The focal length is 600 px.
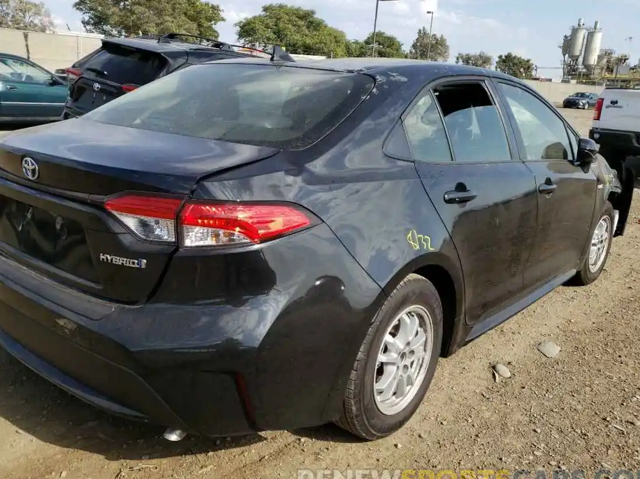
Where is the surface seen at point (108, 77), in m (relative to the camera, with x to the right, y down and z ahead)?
(-2.45, -1.88, 6.85)

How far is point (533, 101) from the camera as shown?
3.98 metres

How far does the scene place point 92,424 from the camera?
2.67 meters

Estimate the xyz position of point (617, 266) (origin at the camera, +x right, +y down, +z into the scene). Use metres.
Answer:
(2.76, 0.25, 5.60)

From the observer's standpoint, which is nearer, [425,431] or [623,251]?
[425,431]

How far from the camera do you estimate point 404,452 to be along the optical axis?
8.78 feet

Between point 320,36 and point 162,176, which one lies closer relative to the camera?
point 162,176

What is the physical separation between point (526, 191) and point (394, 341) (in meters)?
1.36

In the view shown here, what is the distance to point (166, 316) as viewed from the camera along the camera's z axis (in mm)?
2037

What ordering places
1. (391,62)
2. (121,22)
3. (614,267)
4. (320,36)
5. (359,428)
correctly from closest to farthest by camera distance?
(359,428)
(391,62)
(614,267)
(121,22)
(320,36)

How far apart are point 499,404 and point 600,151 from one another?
24.0 ft

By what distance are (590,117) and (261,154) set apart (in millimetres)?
32867

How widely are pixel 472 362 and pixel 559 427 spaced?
715 millimetres

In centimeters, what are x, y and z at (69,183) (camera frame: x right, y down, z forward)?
(-93, -21, 219)

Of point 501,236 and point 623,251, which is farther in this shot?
point 623,251

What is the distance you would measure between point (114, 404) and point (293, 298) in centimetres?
77

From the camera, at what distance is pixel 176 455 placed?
2.52m

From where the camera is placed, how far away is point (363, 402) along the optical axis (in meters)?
2.49

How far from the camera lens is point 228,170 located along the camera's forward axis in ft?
6.91

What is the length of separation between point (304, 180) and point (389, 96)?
0.77 meters

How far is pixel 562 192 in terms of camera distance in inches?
152

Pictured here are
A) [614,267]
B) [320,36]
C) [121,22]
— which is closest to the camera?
[614,267]

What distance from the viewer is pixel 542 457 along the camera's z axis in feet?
8.84
